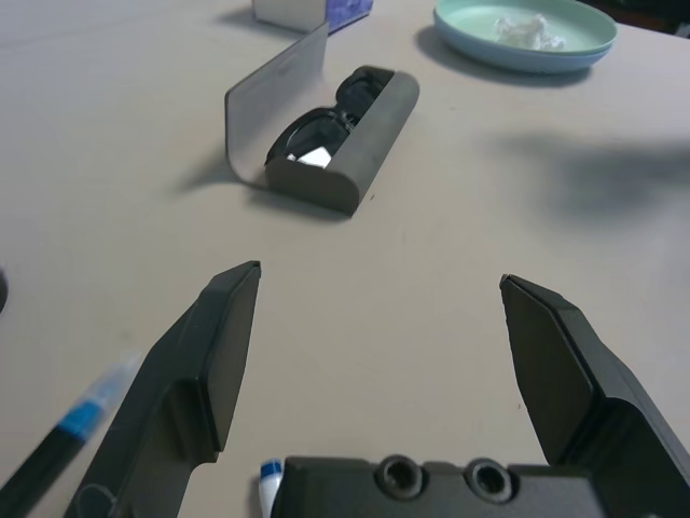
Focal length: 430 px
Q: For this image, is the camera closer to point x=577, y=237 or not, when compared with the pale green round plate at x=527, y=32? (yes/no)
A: yes
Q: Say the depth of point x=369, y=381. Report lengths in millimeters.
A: 190 mm
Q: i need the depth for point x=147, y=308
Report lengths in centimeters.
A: 21.4 cm
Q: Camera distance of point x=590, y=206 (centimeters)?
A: 30.4 cm
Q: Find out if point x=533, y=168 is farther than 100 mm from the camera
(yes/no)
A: yes
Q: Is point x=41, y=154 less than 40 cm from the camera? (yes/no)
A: yes
